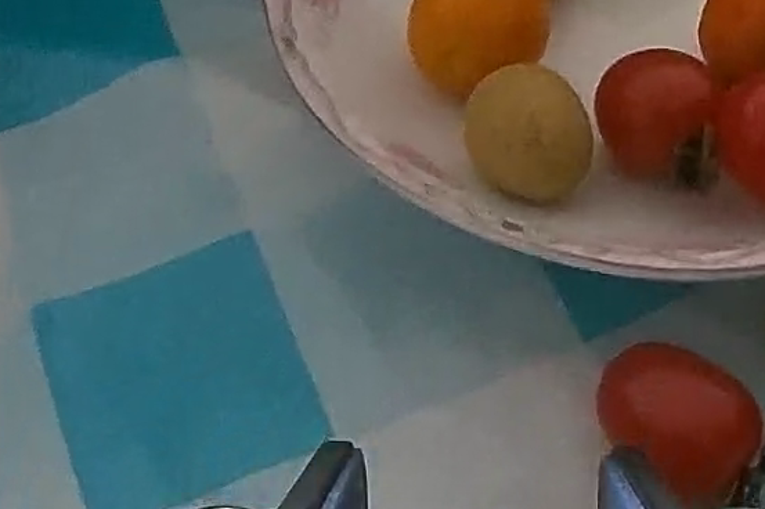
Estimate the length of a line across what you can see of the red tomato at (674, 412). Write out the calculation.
Physical size ≈ 3.6 cm
Edge pixels: (611, 360), (755, 479)
Apparent size = √((755 - 611)² + (479 - 360)²) = 187 px
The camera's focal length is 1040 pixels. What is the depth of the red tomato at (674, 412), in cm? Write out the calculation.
Depth = focal length · physical size / apparent size = 1040 · 3.6 / 187 = 20.0 cm
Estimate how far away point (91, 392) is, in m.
0.21
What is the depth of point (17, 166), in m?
0.24
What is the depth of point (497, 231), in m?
0.19
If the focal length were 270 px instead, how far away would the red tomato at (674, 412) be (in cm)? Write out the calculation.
Depth = focal length · physical size / apparent size = 270 · 3.6 / 187 = 5.2 cm
